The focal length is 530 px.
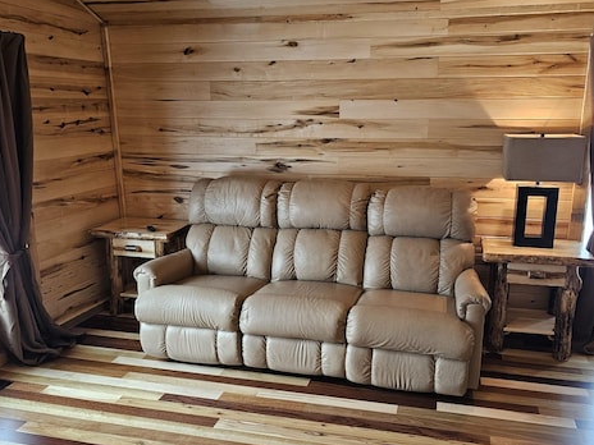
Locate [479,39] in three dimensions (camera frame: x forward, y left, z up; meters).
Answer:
(3.40, -1.18, 1.19)

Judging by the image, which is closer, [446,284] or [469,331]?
[469,331]

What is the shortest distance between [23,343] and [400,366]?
227cm

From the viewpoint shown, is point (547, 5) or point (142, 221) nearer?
point (547, 5)

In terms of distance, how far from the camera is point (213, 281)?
3.43m

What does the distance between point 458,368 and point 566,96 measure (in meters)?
1.92

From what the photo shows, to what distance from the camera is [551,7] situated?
3.18 metres

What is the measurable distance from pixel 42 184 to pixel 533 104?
3231mm

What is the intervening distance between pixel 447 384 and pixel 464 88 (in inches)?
76.1

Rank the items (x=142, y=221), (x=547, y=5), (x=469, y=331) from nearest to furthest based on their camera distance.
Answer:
(x=469, y=331)
(x=547, y=5)
(x=142, y=221)

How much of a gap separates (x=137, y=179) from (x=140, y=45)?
102 cm

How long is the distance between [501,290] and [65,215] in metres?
2.97

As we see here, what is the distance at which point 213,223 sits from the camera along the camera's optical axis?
3.77m

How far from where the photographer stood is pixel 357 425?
2585 millimetres

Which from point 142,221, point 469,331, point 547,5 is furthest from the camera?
point 142,221

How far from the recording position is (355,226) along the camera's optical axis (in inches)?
136

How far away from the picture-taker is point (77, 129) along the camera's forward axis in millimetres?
3875

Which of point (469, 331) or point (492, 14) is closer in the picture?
point (469, 331)

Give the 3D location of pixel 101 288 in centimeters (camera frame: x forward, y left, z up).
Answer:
(421, 152, -52)

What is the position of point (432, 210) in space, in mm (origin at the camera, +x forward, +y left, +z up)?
(3291, -854, 76)

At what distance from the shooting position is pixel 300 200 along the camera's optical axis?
11.6 ft

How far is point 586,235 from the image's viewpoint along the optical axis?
11.5ft

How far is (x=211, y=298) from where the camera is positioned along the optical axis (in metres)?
3.09
